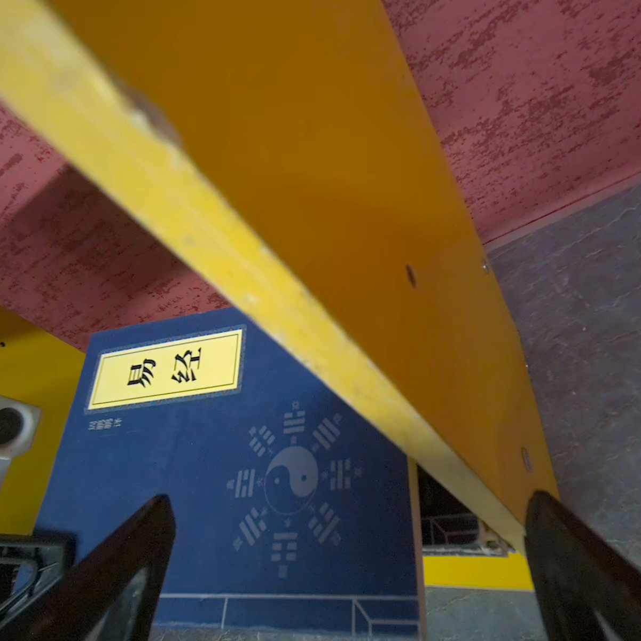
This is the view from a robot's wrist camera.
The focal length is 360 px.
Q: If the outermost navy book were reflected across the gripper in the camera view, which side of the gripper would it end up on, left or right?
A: right
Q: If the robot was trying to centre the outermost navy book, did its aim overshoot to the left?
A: no
